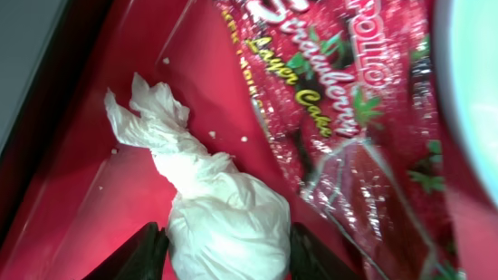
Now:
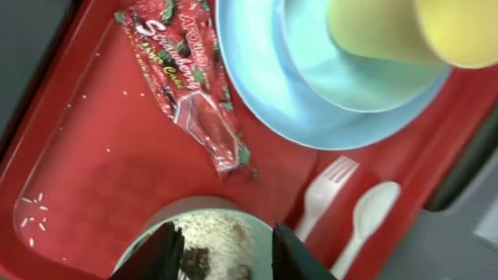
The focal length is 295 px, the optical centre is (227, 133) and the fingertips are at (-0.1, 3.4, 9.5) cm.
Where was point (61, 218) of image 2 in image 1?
out of view
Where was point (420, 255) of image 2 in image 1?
out of view
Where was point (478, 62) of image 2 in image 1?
out of view
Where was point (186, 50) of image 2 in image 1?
[346, 53]
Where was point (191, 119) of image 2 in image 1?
[339, 196]
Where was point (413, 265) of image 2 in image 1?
out of view
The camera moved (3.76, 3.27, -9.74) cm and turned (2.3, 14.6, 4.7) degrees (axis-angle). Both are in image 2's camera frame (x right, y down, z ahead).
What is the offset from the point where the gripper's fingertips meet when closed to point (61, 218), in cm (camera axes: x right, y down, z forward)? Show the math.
Same point in image 1: out of view, so can't triangulate
Depth: about 20.3 cm
Right of the camera: about -11.6 cm
Down from the camera: about 5.9 cm
From the fingertips = (right, down, depth) - fingertips = (-11.6, 5.9, 20.3) - (-0.1, 3.4, 9.5) = (-11.5, 2.5, 10.8) cm
Between the fingers? no
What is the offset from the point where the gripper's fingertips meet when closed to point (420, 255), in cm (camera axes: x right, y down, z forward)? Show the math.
Same point in image 1: out of view, so can't triangulate
Depth: about 24.3 cm
Right of the camera: about 16.1 cm
Down from the camera: about 10.1 cm
From the fingertips = (right, down, depth) - fingertips = (16.1, 10.1, 24.3) - (-0.1, 3.4, 9.5) = (16.2, 6.7, 14.8) cm
Between the fingers? no
